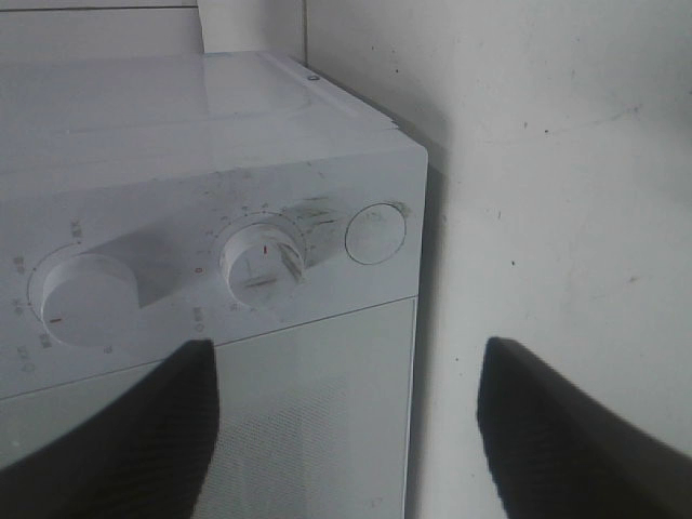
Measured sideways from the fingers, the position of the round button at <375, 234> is 0.019m to the right.
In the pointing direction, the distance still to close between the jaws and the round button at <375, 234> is 0.165m.
